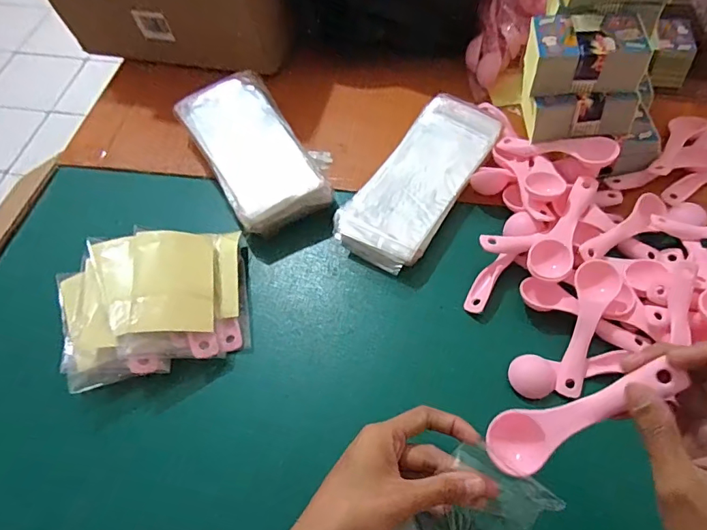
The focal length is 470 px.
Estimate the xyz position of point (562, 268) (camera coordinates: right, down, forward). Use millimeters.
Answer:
(178, 3, 380)

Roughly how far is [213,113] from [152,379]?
269 millimetres

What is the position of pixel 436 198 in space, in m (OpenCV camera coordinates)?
(0.080, -0.059, 0.439)

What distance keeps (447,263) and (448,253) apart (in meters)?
0.011

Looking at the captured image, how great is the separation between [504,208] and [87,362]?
384 mm

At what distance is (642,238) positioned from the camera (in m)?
0.413

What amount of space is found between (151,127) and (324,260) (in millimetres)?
269

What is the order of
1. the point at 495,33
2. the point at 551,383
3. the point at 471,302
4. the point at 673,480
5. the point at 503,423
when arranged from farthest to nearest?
1. the point at 495,33
2. the point at 471,302
3. the point at 551,383
4. the point at 503,423
5. the point at 673,480

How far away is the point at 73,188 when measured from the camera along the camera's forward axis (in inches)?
21.12

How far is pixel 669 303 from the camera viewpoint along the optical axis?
347mm

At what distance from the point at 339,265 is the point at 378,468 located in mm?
211

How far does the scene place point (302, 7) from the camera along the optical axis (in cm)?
55.2

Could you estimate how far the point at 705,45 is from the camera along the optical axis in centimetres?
50.4

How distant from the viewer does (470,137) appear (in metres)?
0.466

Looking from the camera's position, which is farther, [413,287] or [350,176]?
[350,176]

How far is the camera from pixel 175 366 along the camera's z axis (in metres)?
0.396

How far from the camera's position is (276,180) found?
45.5cm

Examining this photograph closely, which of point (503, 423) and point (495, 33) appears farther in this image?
point (495, 33)

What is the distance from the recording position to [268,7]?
0.543 metres

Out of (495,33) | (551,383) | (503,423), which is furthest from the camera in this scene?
(495,33)

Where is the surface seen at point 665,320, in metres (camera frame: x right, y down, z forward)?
(0.247, 0.044, 0.343)

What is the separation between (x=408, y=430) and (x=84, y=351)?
265mm
